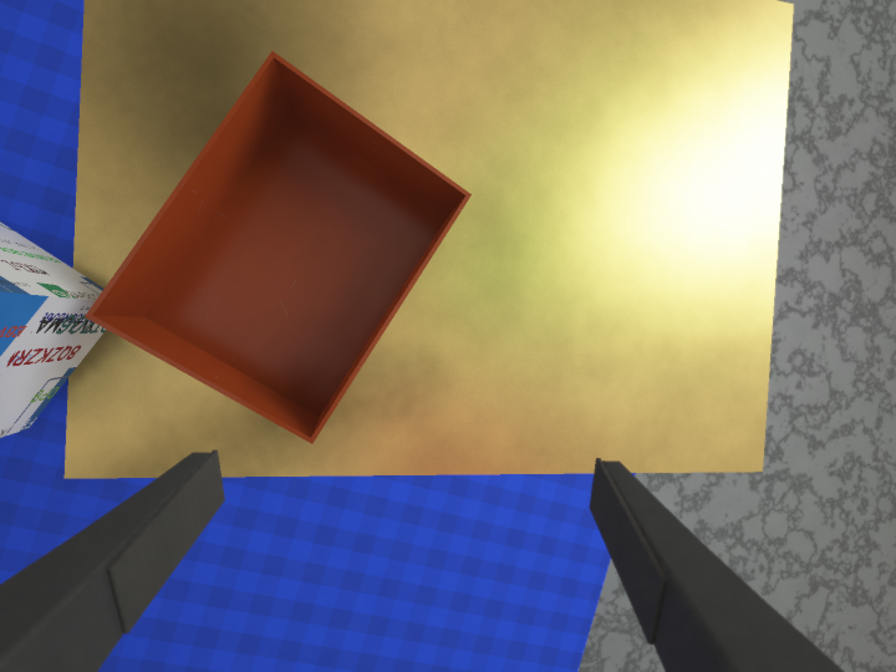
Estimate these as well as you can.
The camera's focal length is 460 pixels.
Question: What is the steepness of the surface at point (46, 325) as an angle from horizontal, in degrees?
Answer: 90

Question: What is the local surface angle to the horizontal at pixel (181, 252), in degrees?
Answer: 89

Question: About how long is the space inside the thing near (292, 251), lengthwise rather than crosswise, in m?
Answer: 0.13

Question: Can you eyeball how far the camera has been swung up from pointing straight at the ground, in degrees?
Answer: 11

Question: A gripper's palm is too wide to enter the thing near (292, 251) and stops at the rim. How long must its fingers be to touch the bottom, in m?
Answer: 0.05

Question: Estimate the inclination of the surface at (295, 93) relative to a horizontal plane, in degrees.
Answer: 90

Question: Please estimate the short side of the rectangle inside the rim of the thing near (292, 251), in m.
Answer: 0.10

